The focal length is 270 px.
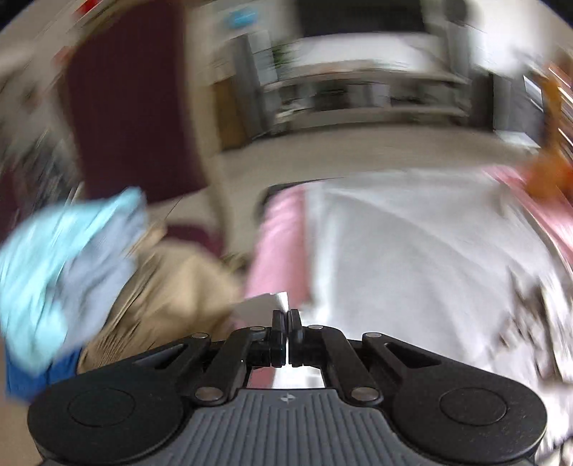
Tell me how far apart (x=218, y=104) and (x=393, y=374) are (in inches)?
88.79

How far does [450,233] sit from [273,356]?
1.001ft

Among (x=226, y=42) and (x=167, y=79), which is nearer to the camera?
(x=167, y=79)

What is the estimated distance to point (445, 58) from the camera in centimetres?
146.1

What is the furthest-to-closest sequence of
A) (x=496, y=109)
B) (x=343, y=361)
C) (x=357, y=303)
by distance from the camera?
(x=496, y=109) > (x=357, y=303) > (x=343, y=361)

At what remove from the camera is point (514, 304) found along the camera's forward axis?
0.671 feet

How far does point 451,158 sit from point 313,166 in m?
0.757

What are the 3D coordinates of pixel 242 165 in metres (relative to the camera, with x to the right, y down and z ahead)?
(-0.282, -0.540, 1.565)

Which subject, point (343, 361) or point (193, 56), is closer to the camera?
point (343, 361)

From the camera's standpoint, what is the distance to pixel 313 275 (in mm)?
306

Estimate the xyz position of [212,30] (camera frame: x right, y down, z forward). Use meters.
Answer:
(-0.617, -1.810, 1.533)

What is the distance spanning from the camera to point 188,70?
316 mm

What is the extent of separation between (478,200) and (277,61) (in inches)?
82.41

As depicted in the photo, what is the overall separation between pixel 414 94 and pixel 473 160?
1.111 meters

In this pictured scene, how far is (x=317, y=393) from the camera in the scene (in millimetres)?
61

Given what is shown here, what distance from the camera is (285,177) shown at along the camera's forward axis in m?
1.305

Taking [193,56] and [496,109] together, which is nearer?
[193,56]

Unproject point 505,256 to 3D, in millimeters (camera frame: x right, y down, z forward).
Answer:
(270, 3, 251)

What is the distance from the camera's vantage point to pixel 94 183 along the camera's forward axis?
42.4 centimetres

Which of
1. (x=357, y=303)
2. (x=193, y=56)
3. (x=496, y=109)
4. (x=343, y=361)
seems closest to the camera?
(x=343, y=361)

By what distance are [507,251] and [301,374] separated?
0.290 m

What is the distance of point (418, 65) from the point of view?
1610mm

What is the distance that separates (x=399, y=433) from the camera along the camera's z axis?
0.148 ft
